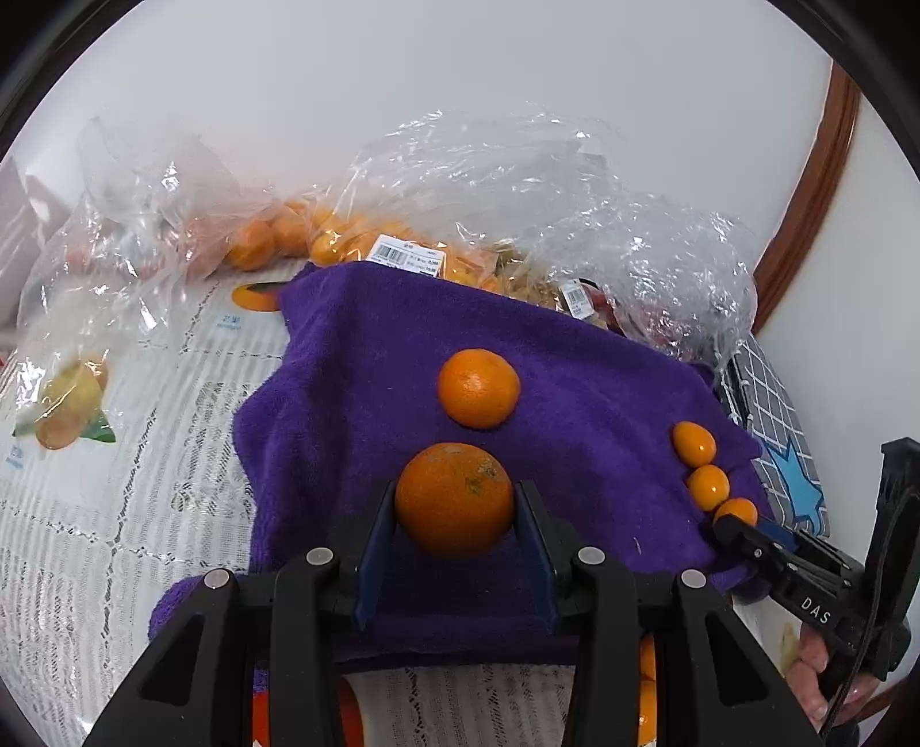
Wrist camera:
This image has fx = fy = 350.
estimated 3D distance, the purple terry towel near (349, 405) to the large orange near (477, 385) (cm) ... 6
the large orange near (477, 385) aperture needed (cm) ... 4
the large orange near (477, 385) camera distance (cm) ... 17
